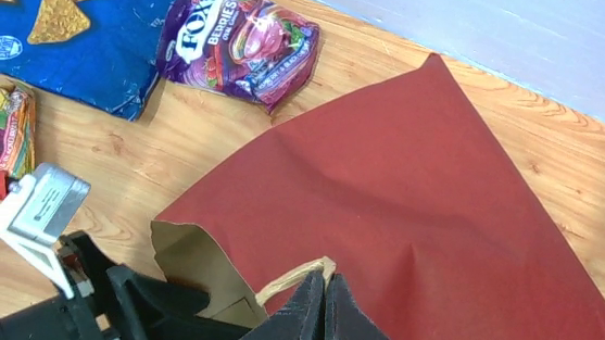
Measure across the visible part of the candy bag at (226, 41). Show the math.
Real size ≈ 15.7 cm
Edges: (168, 18), (310, 75)
Apparent size = sqrt((310 - 168)^2 + (75 - 18)^2) = 153 px
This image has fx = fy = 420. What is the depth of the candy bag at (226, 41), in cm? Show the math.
Depth = focal length * real size / apparent size = 420 * 15.7 / 153 = 43.1 cm
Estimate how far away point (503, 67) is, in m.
0.472
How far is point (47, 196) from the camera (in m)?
0.235
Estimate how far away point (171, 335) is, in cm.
26.3
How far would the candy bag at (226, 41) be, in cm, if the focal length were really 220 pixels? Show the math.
Depth = focal length * real size / apparent size = 220 * 15.7 / 153 = 22.6 cm
